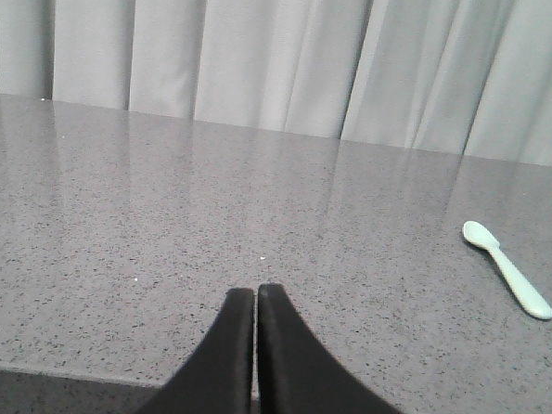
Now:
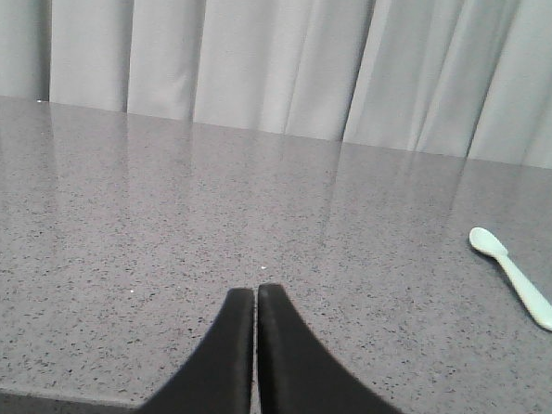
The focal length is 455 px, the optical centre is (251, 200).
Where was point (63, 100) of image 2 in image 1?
[66, 98]
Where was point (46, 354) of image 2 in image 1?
[56, 336]
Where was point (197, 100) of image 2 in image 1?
[197, 98]
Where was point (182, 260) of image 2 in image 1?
[183, 251]
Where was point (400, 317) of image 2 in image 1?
[393, 305]
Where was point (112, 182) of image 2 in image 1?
[115, 177]
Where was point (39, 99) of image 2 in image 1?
[42, 98]
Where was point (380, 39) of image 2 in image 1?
[378, 38]
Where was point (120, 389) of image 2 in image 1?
[126, 368]
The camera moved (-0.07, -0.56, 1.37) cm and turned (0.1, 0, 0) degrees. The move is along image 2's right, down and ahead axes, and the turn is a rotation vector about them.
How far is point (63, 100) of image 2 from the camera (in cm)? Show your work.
Match in image 1: (66, 98)
Lens distortion: small
With the camera's turn undone = (66, 98) rotated by (-0.1, 0, 0) degrees = (66, 99)
Shift in x = 66 − 63 = 3 px, too small to triangulate
Depth by eye ≈ 83.0 cm
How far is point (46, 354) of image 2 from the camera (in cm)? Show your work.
Match in image 1: (56, 336)
Lens distortion: small
With the camera's turn undone = (56, 336) rotated by (-0.1, 0, 0) degrees = (56, 337)
Shift in y = 337 − 354 = -17 px
Pixels from centre = 337 − 200 = 137 px
Depth = (focal length × move down − pixels from centre × move ahead) ÷ shift = (455 × (-0.56) − 137 × 1.37) ÷ (-17) = (-254.8 − 187.69) ÷ (-17) = -442.49 ÷ (-17) = 26.0 cm
